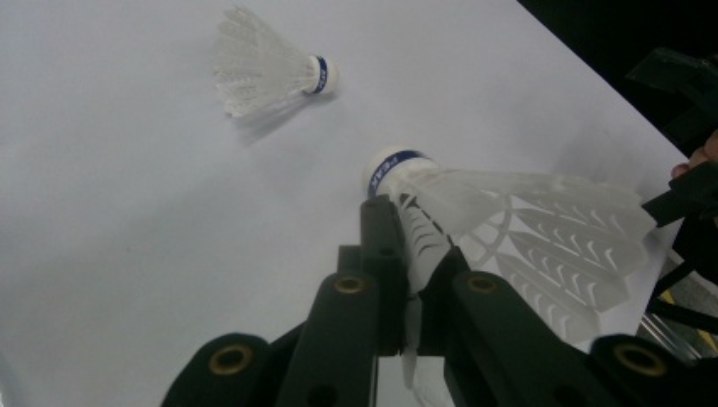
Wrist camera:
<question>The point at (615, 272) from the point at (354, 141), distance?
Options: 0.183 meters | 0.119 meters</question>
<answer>0.183 meters</answer>
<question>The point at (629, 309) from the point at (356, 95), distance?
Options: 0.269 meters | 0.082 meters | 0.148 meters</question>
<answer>0.269 meters</answer>
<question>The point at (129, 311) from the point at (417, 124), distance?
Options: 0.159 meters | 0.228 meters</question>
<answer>0.228 meters</answer>
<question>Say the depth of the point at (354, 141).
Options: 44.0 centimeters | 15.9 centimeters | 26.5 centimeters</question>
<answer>26.5 centimeters</answer>
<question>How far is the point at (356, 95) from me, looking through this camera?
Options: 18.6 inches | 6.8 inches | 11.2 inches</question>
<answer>11.2 inches</answer>
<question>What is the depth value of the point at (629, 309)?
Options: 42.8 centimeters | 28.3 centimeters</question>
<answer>28.3 centimeters</answer>
